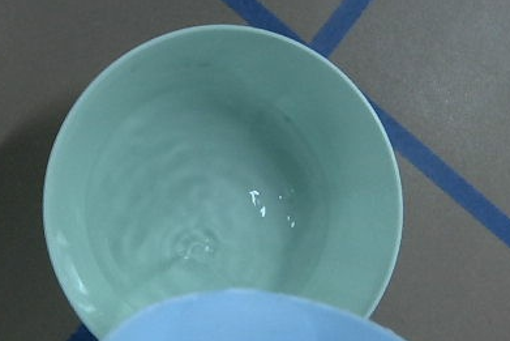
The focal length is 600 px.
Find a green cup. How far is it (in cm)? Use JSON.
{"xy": [221, 160], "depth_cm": 23.9}
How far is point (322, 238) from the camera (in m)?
0.232
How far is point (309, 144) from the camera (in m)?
0.232
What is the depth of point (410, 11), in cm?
26.1
